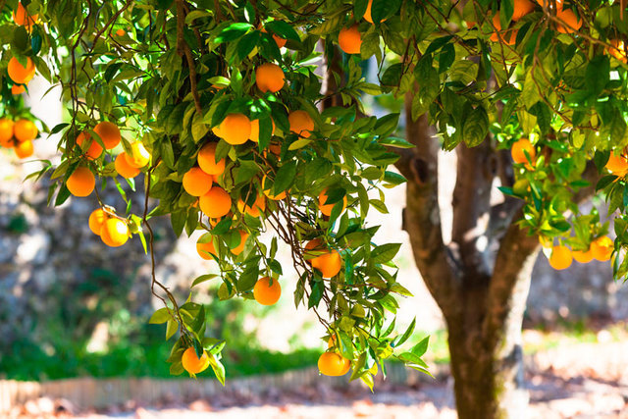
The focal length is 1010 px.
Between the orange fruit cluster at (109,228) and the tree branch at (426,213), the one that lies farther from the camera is the tree branch.
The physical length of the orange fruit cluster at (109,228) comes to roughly 0.4 feet.
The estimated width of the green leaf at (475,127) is 0.2 feet.
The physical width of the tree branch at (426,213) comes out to 0.4 feet.
